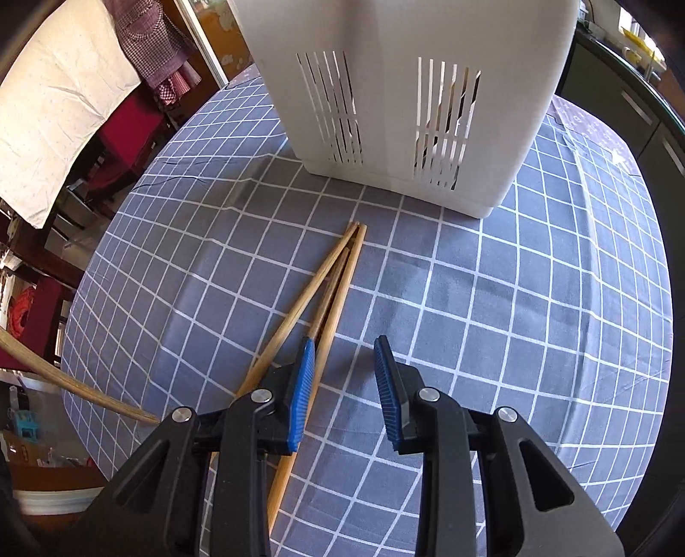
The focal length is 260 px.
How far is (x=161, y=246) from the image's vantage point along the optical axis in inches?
7.21

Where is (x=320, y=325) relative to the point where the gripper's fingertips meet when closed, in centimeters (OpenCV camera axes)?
(-1.2, -1.4, 0.9)

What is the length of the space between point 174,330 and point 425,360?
15.9cm

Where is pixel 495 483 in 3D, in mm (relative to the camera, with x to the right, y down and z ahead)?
(42, 54, 46)

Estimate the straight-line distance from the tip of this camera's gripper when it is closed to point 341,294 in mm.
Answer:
32

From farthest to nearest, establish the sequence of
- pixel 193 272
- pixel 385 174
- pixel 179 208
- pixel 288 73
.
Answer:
pixel 179 208 → pixel 193 272 → pixel 385 174 → pixel 288 73

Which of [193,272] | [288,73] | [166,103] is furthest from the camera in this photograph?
[166,103]

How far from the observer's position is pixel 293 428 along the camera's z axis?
7.0 centimetres

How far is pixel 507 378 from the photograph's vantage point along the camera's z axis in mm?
112

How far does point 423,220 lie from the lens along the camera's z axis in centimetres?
15.0

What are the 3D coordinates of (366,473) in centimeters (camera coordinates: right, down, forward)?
(1.3, 9.6, 10.8)

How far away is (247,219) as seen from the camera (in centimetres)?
17.3

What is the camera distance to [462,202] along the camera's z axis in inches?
5.38

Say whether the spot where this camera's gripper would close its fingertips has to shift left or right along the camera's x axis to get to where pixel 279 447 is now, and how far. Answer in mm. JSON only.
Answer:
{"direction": "left", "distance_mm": 19}

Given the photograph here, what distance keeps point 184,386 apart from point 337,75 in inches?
7.54

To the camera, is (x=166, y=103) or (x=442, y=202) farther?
(x=166, y=103)

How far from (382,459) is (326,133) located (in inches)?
6.88

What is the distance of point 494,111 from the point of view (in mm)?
74

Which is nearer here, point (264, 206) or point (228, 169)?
point (264, 206)

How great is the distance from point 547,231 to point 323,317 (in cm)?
15.7

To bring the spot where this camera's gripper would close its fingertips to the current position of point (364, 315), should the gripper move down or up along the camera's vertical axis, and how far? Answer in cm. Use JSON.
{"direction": "up", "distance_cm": 1.9}

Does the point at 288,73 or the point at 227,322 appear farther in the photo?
the point at 227,322

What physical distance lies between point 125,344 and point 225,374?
0.109 m

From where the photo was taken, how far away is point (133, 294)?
0.172 m

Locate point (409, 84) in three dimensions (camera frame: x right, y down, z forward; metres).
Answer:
(0.028, -0.079, 0.081)

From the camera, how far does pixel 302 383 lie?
8.9cm

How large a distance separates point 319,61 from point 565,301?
0.605ft
